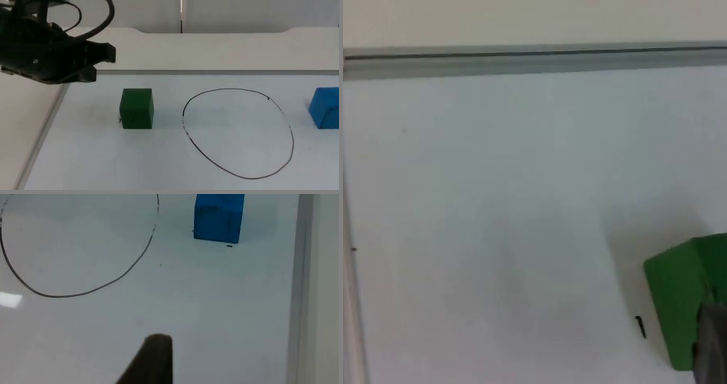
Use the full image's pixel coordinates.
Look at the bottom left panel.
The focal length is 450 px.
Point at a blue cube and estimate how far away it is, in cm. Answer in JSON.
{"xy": [220, 209], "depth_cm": 44.7}
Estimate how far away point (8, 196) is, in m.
0.535
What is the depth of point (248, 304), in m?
0.433
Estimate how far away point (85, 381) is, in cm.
38.5
